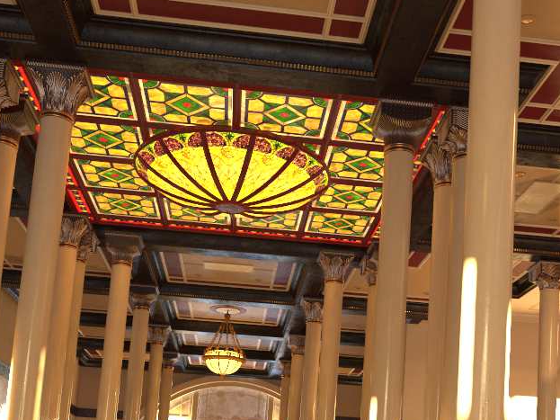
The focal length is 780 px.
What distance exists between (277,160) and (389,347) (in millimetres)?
3745

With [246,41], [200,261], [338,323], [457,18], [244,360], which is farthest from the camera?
[244,360]

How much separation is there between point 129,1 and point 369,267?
24.4 feet

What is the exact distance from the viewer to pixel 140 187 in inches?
525

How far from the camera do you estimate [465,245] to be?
557cm

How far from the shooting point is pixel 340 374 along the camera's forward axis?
96.5ft

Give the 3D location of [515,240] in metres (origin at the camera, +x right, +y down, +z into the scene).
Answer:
(4.24, 0.53, 14.20)

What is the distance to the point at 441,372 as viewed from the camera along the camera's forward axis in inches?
369

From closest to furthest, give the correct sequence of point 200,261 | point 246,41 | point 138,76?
point 246,41 → point 138,76 → point 200,261

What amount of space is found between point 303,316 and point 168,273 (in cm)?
375

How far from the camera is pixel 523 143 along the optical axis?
1050 cm

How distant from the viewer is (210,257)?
658 inches

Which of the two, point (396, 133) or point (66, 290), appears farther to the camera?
point (66, 290)

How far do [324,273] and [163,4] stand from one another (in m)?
7.21

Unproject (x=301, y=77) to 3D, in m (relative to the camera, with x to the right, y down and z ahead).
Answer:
(0.22, -1.42, 9.28)

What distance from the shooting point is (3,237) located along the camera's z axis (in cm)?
973

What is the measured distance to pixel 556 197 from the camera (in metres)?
12.5

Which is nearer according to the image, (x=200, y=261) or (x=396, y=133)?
(x=396, y=133)

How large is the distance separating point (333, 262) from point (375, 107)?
18.0 ft

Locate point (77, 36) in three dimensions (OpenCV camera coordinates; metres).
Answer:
(-2.15, -1.75, 8.98)

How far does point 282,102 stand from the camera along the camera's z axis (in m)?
10.4

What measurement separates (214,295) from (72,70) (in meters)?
10.0

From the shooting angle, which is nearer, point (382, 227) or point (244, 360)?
point (382, 227)
